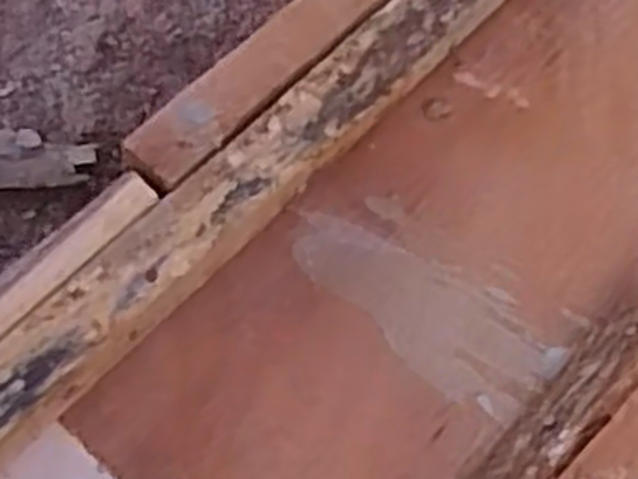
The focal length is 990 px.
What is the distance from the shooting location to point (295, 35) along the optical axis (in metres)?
0.568

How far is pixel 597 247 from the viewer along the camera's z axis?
597 mm

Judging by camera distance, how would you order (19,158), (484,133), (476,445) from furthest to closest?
(19,158), (484,133), (476,445)

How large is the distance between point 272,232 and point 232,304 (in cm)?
4.8

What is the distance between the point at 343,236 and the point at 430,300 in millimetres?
63

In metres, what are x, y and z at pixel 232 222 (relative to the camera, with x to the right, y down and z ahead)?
(-0.047, -0.009, 0.536)

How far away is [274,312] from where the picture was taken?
0.567m

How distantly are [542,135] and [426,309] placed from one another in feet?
0.462

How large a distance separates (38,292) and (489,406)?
9.91 inches

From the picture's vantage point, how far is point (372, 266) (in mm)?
581

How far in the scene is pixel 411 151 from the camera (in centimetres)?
61.4

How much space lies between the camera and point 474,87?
2.103 ft

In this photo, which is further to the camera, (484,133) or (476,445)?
(484,133)

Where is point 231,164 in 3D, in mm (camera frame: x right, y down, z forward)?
(-48, -40, 540)

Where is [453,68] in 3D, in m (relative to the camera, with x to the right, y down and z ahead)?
(0.083, -0.106, 0.640)

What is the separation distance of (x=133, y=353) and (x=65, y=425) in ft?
0.177

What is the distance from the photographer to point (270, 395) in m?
0.548

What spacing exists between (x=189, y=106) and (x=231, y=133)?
0.089ft

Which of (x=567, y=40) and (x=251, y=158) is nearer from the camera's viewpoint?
(x=251, y=158)

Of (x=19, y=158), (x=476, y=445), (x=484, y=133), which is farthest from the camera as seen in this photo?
(x=19, y=158)

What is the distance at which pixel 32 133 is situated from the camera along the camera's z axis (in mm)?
721

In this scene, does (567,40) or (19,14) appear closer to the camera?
(567,40)

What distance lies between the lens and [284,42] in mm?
565
